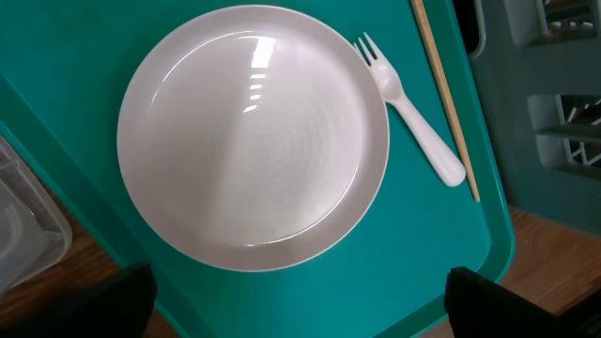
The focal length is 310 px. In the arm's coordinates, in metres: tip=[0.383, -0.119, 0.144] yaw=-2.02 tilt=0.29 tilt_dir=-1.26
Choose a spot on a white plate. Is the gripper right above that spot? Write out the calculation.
White plate: at (254, 130)
Going straight down, the gripper lands at: (259, 167)
Error right in the picture ≈ -0.003 m
Error up in the picture ≈ 0.027 m
Picture right, in the arm's axes = (cos(yaw), sin(yaw)) = (cos(-2.02), sin(-2.02)) = (-0.434, -0.901)
Picture up, in the arm's axes = (-sin(yaw), cos(yaw)) = (0.901, -0.434)
Move = error right · picture right + error up · picture up = -0.003 · (-0.434, -0.901) + 0.027 · (0.901, -0.434) = (0.026, -0.009) m
New position = tip + move = (0.383, -0.119) + (0.026, -0.009) = (0.409, -0.128) m
Distance to move = √(0.026² + (-0.009)²) = 0.028 m
Lined up (within 0.02 m)? 0.028 ≥ 0.02, so no
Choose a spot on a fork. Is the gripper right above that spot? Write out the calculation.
Fork: at (445, 162)
Going straight down, the gripper lands at: (259, 167)
Error right in the picture ≈ 0.158 m
Error up in the picture ≈ -0.001 m
Picture right, in the arm's axes = (cos(yaw), sin(yaw)) = (cos(-2.02), sin(-2.02)) = (-0.434, -0.901)
Picture up, in the arm's axes = (-sin(yaw), cos(yaw)) = (0.901, -0.434)
Move = error right · picture right + error up · picture up = 0.158 · (-0.434, -0.901) + (-0.001) · (0.901, -0.434) = (-0.069, -0.142) m
New position = tip + move = (0.383, -0.119) + (-0.069, -0.142) = (0.314, -0.261) m
Distance to move = √((-0.069)² + (-0.142)²) = 0.158 m
Lined up (within 0.02 m)? 0.158 ≥ 0.02, so no
